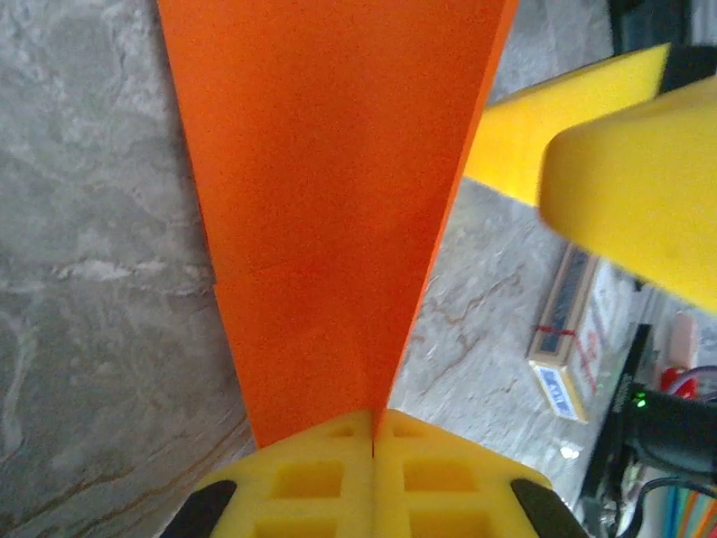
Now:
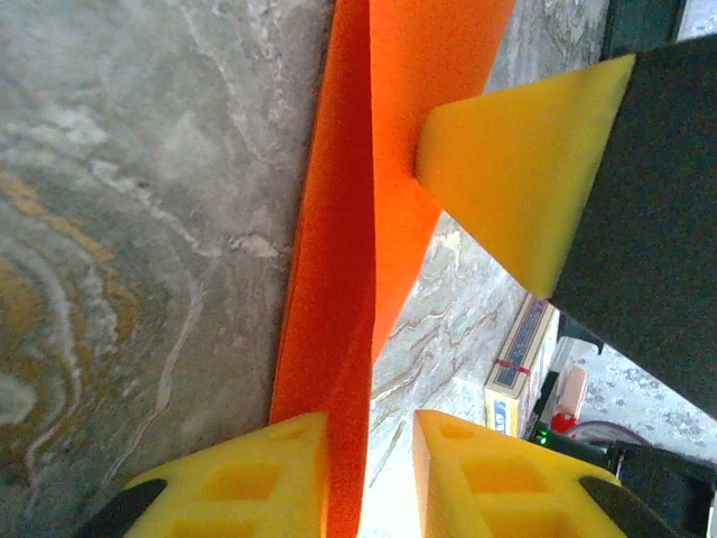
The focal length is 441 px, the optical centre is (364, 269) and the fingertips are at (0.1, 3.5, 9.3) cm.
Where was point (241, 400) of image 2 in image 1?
[130, 426]
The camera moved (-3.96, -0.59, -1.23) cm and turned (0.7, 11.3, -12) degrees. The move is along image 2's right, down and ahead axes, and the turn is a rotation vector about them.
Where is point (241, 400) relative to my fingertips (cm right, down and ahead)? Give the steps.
Same point in image 1: (130, 426)
Lens distortion: small
Without the rotation = (130, 426) rotated by (-0.7, -11.3, 12) degrees = (-32, 386)
Shift in x = -32 - 241 = -273 px
Pixels from centre = -32 - 364 = -396 px
Depth = (focal length * move right - pixels from centre * move ahead) / shift = (441 * (-3.96) - (-396) * (-1.23)) / (-273) = (-1746.36 - 487.08) / (-273) = -2233.44 / (-273) = 8.2 cm
Right of the camera = (x - centre x) * depth / focal length = (241 - 364) * 8.2 / 441 = -2.3 cm
Down from the camera = (y - centre y) * depth / focal length = (400 - 269) * 8.2 / 441 = 2.4 cm
Offset = (right, down, depth) - fingertips = (-2.3, 2.4, 8.2) - (0.1, 3.5, 9.3) = (-2.4, -1.1, -1.1) cm
Between the fingers? maybe
